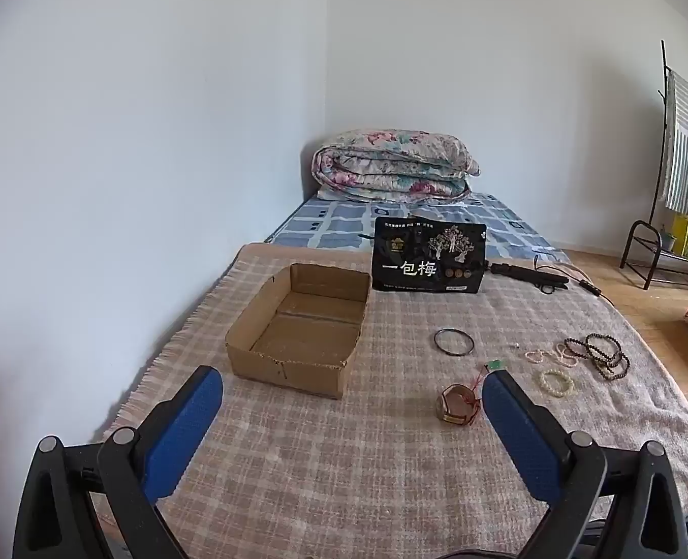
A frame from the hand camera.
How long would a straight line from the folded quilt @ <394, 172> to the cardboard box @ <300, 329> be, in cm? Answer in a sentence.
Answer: A straight line from the folded quilt @ <394, 172> to the cardboard box @ <300, 329> would be 101.5cm long.
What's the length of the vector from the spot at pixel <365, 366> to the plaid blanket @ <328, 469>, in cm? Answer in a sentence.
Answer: Measured in 3D, the distance from the spot at pixel <365, 366> to the plaid blanket @ <328, 469> is 17.6cm.
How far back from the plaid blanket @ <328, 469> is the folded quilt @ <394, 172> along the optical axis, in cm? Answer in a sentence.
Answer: The range offset of the folded quilt @ <394, 172> beyond the plaid blanket @ <328, 469> is 101.4cm.
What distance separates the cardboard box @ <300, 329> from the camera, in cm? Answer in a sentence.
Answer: Relative to the camera, the cardboard box @ <300, 329> sits at a depth of 51.7cm.
